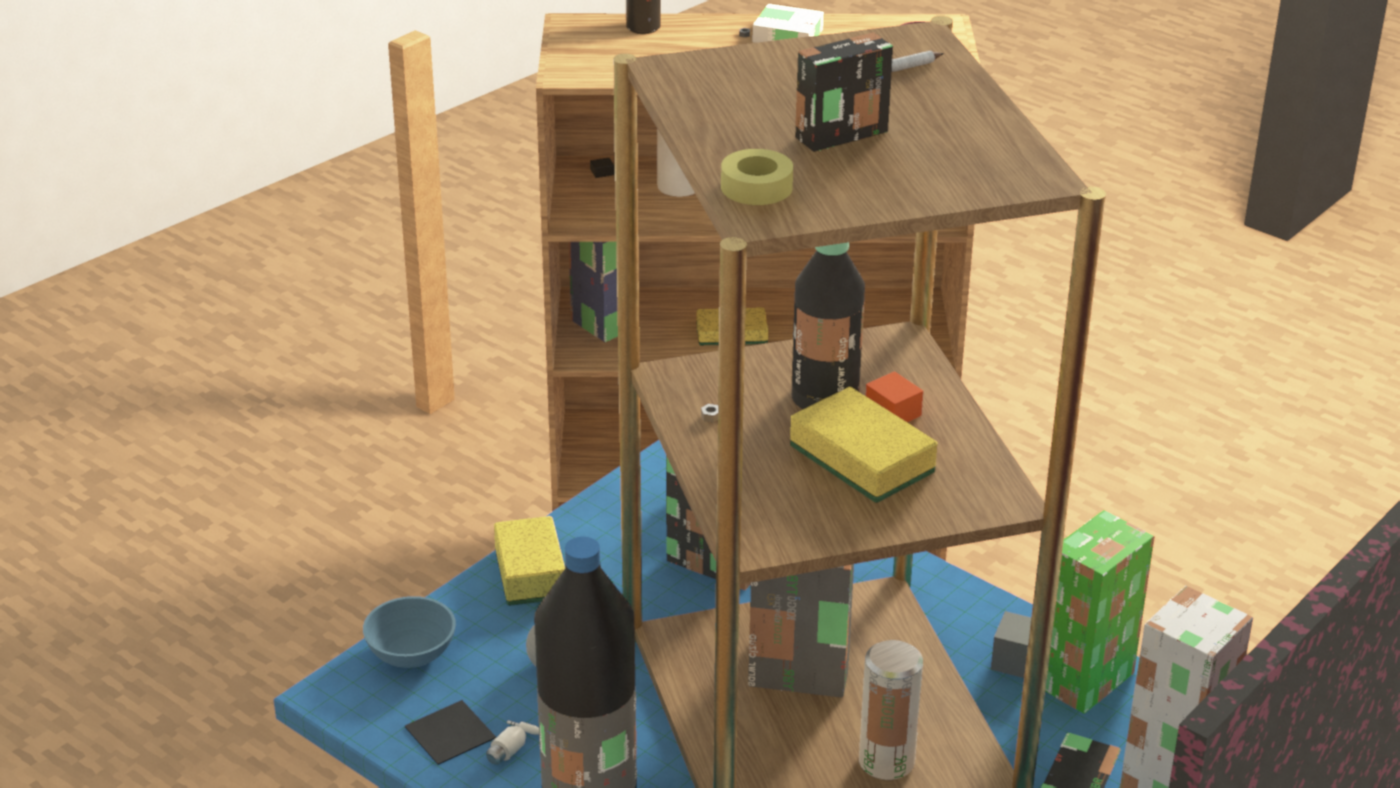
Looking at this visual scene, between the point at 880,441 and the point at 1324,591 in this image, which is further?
the point at 880,441

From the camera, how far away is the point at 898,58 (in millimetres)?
1944

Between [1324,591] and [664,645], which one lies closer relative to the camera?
[1324,591]

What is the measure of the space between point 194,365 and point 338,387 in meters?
0.300

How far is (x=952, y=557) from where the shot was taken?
3.952 meters

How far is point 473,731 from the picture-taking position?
2203mm

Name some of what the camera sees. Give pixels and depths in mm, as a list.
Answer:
- sponge (863, 444): 1980 mm
- box (843, 91): 1807 mm

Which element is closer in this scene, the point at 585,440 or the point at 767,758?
the point at 767,758

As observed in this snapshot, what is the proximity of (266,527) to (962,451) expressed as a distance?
2227mm

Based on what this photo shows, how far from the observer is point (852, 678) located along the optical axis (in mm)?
2254

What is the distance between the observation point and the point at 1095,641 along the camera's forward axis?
2181mm

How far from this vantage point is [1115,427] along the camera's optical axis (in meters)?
4.280

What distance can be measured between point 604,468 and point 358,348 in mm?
940

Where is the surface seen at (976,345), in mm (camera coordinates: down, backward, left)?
(-96, -4511, -549)

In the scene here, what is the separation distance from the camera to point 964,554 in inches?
155.88

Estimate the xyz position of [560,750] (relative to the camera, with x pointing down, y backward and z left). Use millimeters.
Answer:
(318, -2026, 124)

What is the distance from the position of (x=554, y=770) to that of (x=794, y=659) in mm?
290

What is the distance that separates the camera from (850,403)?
6.666 ft
